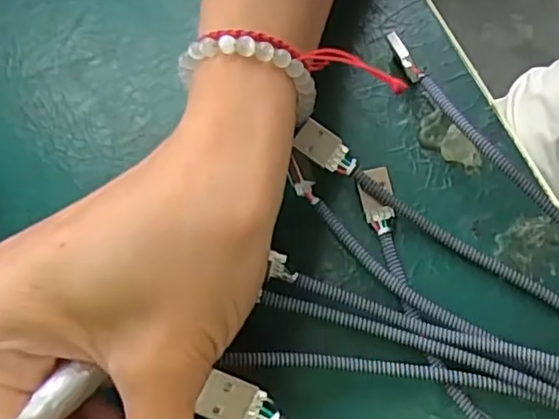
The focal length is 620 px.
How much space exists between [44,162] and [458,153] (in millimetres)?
156

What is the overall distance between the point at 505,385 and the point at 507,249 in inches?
1.79

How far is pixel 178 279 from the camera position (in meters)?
0.168

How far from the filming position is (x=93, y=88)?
255mm

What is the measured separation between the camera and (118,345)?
16.9 centimetres

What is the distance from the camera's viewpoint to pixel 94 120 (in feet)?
0.827

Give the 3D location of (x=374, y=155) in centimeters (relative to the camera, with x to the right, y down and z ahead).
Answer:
(3.5, -2.0, 22.5)

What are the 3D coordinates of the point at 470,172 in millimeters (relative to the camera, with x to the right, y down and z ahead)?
(70, -13, 219)

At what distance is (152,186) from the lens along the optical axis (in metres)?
0.173

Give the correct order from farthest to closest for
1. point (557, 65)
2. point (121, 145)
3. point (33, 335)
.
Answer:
1. point (557, 65)
2. point (121, 145)
3. point (33, 335)

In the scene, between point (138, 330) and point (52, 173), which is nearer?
point (138, 330)

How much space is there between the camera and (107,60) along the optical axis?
25.6cm

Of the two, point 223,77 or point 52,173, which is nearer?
point 223,77

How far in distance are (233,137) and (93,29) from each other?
115mm

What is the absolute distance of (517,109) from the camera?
1.575 ft

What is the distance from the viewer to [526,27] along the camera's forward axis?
40.54 inches

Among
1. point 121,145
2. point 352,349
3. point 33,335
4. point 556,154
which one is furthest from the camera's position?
point 556,154

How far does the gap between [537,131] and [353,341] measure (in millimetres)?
320

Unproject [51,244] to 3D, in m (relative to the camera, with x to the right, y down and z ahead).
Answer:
(-0.055, 0.008, 0.169)

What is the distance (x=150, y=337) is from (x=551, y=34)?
1.060m

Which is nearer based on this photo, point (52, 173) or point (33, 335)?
point (33, 335)

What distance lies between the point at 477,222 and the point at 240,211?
0.091 metres

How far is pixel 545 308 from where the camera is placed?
0.202 meters
